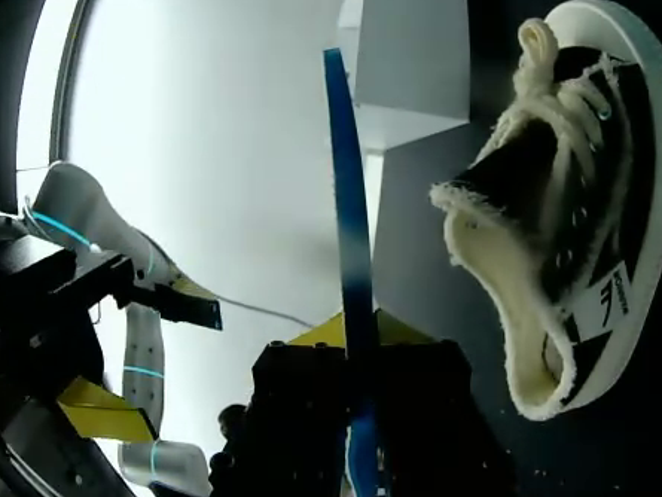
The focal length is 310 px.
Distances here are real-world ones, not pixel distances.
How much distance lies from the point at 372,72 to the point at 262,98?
1083 millimetres

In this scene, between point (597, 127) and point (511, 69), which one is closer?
point (597, 127)

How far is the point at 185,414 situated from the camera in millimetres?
1406

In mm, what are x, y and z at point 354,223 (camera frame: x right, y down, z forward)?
(7, -7, 87)

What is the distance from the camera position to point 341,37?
0.627 metres

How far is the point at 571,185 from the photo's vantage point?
0.097 m

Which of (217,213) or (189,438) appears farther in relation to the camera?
(189,438)

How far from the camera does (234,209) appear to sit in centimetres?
131.2

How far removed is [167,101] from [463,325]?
139.0cm

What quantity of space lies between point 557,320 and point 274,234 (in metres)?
1.323

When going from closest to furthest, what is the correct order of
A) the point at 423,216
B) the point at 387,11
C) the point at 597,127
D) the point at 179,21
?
1. the point at 597,127
2. the point at 387,11
3. the point at 423,216
4. the point at 179,21

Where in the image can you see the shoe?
(571,220)

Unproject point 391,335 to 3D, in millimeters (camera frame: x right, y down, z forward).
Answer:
(19, 28, 96)

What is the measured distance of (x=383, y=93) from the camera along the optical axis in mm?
303

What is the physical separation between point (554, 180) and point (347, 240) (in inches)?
3.45

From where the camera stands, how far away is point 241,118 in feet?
4.018

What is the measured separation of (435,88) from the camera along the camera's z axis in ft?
1.006

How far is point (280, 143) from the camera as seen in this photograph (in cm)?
128.6
